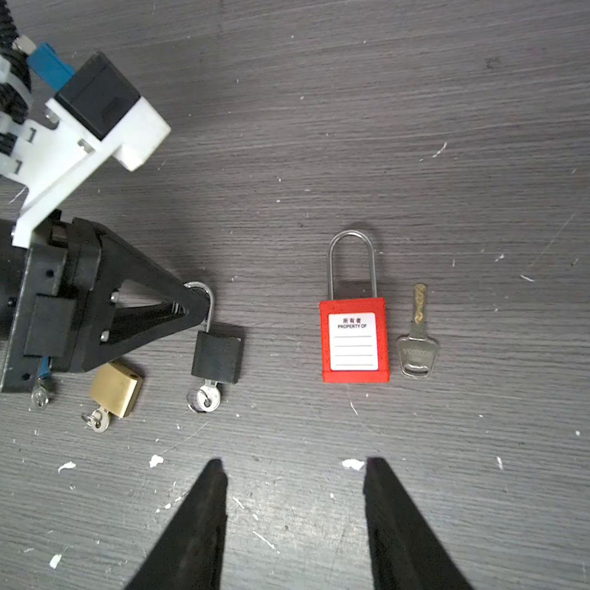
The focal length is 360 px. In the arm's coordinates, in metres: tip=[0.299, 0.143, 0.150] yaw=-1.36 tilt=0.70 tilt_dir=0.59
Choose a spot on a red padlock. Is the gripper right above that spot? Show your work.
Red padlock: pixel (354, 342)
Where the gripper would land: (360, 394)
Gap right in the image: about 0.000 m
Gap up in the image: about 0.031 m
Image right, in the arm's axes = (cos(yaw), sin(yaw)) = (cos(-1.36), sin(-1.36)) = (0.209, -0.978)
Image up, in the arm's axes = (-sin(yaw), cos(yaw)) = (0.978, 0.209)
Move = gap right * image right + gap up * image up = 0.000 * (0.209, -0.978) + 0.031 * (0.978, 0.209) = (0.030, 0.006) m
Target = tip + move = (0.299, 0.143) + (0.030, 0.006) = (0.329, 0.149) m
Distance to move = sqrt(0.030^2 + 0.006^2) = 0.031 m
Lined up (within 0.02 m)? 0.031 >= 0.02, so no
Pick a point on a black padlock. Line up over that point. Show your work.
Black padlock: pixel (216, 355)
Where the gripper would land: (360, 394)
Gap right in the image: about -0.091 m
Gap up in the image: about 0.023 m
Image right, in the arm's axes = (cos(yaw), sin(yaw)) = (cos(-1.36), sin(-1.36)) = (0.209, -0.978)
Image up, in the arm's axes = (-sin(yaw), cos(yaw)) = (0.978, 0.209)
Move = gap right * image right + gap up * image up = -0.091 * (0.209, -0.978) + 0.023 * (0.978, 0.209) = (0.003, 0.094) m
Target = tip + move = (0.299, 0.143) + (0.003, 0.094) = (0.302, 0.237) m
Distance to move = sqrt(0.003^2 + 0.094^2) = 0.094 m
Lined up to begin with (within 0.02 m)? 0.094 >= 0.02, so no
